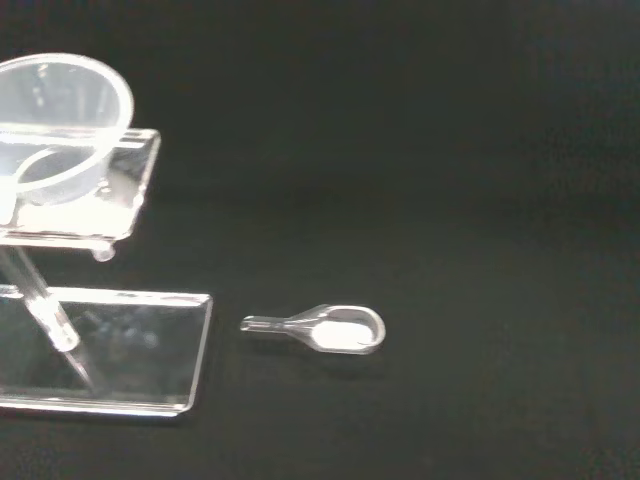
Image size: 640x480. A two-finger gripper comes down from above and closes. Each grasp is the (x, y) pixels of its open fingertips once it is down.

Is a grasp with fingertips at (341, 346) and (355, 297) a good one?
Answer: Yes

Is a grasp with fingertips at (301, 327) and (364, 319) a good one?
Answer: No

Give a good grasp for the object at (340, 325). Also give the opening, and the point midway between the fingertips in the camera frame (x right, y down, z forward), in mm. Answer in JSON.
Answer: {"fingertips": [[320, 356], [334, 297]], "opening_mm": 53, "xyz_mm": [4, 64, 464]}

